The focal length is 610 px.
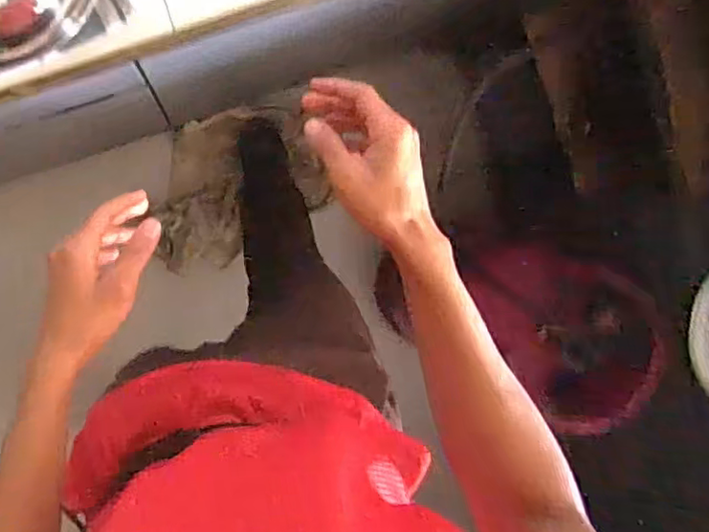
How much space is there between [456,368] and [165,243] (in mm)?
985

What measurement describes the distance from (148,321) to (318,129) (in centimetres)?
97.1

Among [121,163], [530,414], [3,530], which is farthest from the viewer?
[121,163]

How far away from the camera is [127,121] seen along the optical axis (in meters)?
1.248

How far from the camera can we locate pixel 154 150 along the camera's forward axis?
50.69 inches

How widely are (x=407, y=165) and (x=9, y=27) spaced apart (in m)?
0.355

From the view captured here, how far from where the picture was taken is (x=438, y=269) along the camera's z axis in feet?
1.483

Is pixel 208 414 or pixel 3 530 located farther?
pixel 208 414

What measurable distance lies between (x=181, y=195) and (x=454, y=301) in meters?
0.987

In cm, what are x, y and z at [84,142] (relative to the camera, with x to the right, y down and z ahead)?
(-59.3, -27.2, 122.6)

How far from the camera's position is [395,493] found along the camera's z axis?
0.509 meters

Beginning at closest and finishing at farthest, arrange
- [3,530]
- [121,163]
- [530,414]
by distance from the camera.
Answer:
[3,530] < [530,414] < [121,163]

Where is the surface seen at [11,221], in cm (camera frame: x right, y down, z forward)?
(-73.8, -9.3, 118.4)

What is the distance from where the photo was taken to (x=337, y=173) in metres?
0.439

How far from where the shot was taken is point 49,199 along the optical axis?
4.008 ft

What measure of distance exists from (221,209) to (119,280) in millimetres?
921

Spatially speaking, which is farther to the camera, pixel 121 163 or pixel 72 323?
pixel 121 163

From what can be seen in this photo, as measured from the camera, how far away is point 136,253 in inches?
16.89

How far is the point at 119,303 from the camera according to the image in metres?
0.424

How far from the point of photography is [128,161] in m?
1.278

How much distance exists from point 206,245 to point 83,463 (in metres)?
0.860

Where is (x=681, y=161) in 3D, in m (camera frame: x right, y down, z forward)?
(0.449, -0.157, 0.968)
